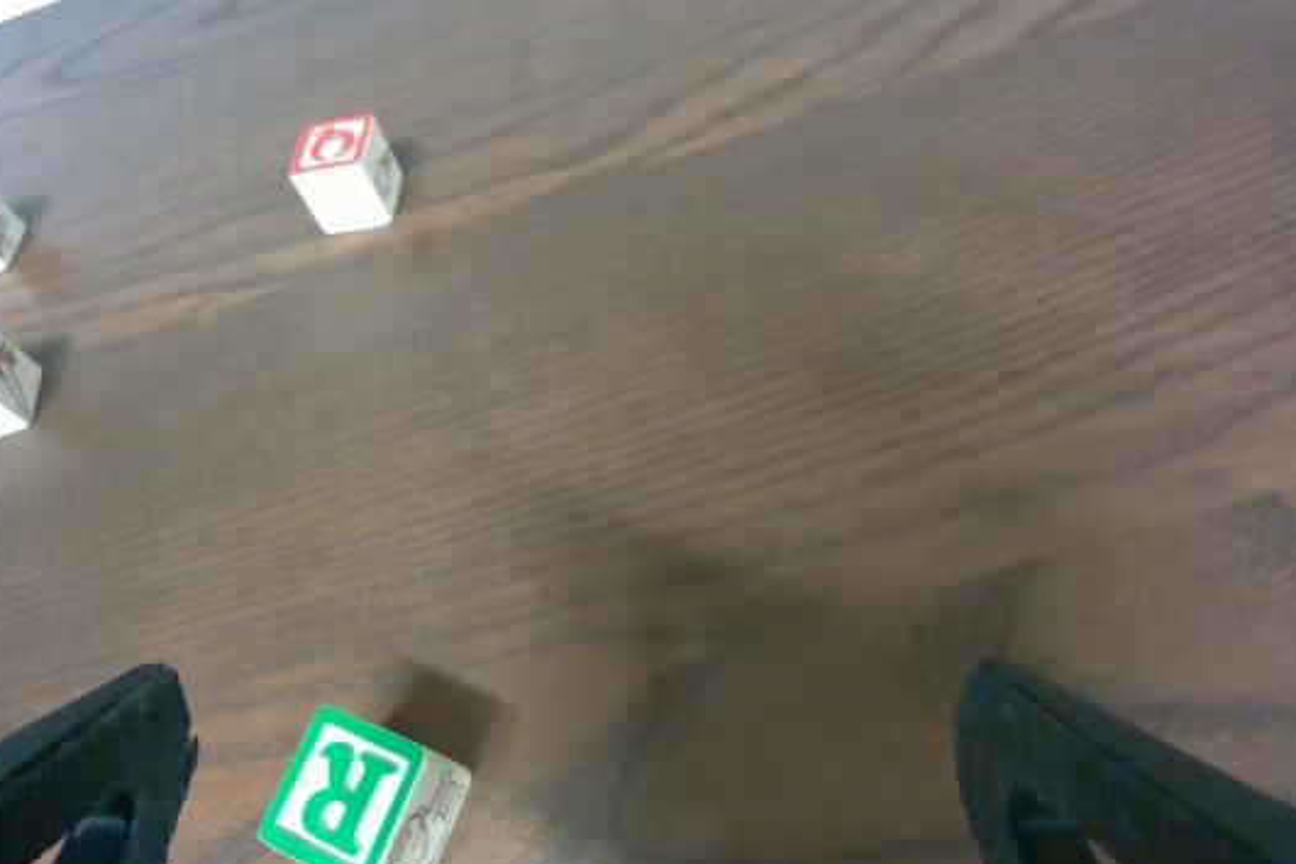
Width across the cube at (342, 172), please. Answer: Approximately 3.9cm
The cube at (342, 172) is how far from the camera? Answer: Approximately 28.8cm
